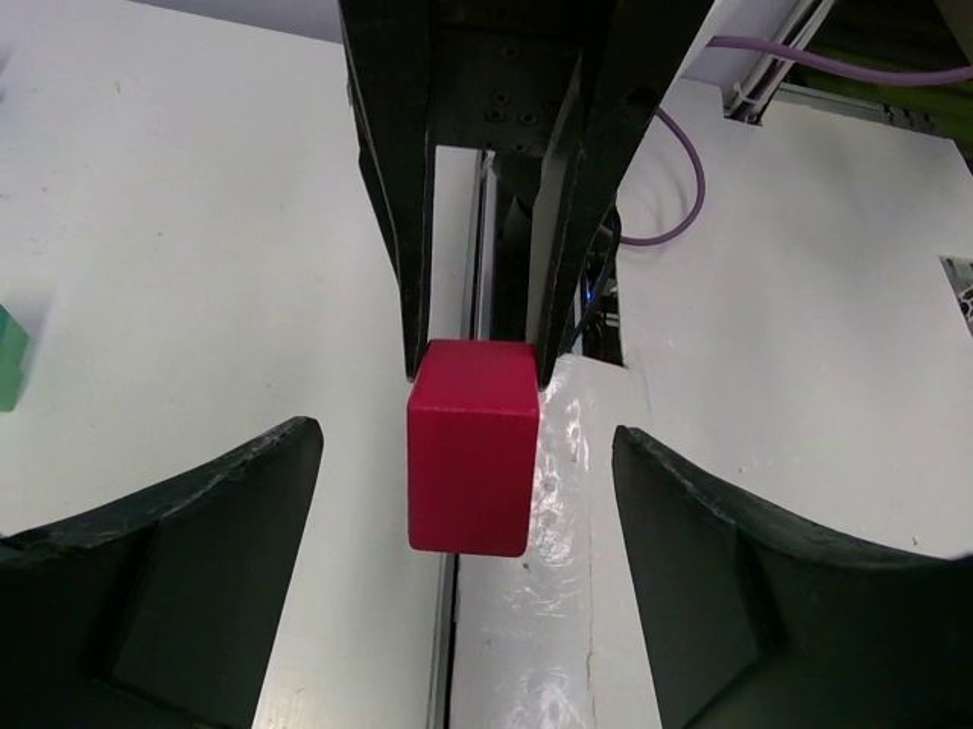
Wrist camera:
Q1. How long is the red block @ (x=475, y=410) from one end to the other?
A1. 58 mm.

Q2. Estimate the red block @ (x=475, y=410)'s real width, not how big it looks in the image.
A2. 30 mm.

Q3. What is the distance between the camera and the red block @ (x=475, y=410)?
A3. 137 mm.

